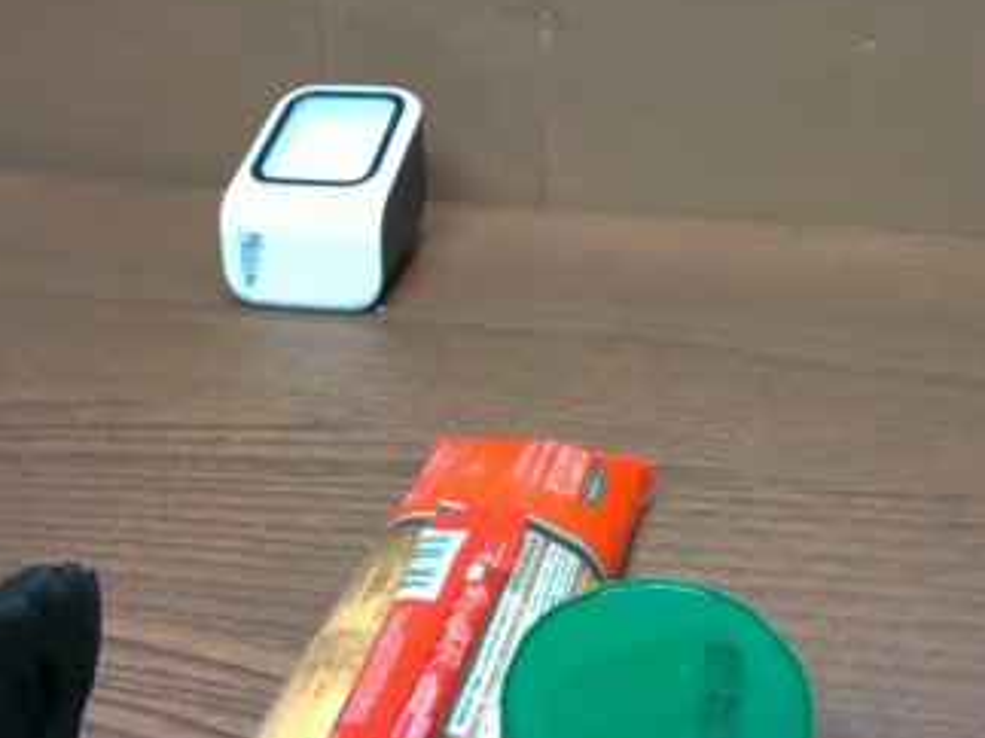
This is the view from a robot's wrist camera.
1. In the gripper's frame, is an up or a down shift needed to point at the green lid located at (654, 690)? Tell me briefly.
The gripper should go down.
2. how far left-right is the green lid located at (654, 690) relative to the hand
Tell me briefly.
1.6 cm right, more or less.
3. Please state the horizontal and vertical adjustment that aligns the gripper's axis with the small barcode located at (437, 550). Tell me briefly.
Go 4.2 cm left and 13.4 cm down.
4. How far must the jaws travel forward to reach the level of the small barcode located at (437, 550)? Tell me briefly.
Approx. 16.4 cm.
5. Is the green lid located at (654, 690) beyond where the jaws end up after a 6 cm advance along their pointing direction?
yes
